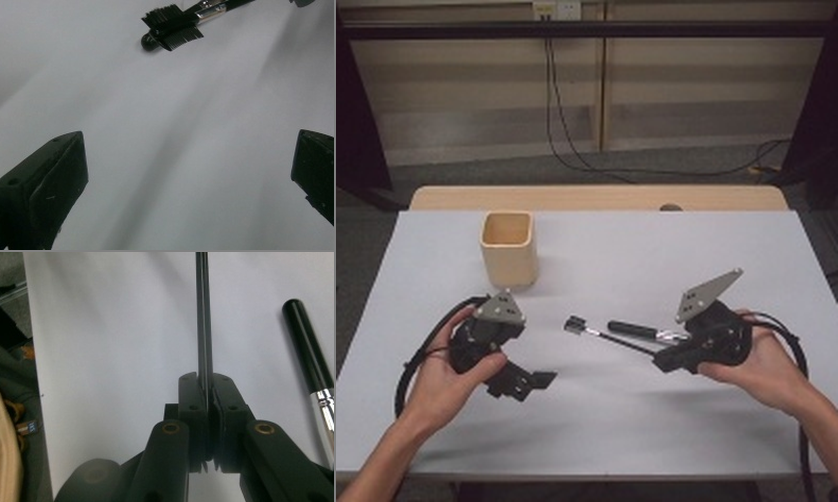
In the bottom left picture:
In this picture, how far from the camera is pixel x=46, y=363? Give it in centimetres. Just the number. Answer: 21.8
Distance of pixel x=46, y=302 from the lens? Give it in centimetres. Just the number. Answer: 24.7
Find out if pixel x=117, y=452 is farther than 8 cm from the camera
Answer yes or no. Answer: Yes
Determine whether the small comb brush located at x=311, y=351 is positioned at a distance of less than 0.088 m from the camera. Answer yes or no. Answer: No
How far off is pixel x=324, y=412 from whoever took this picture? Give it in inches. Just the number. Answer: 5.6
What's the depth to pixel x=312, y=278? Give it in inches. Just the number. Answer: 7.7
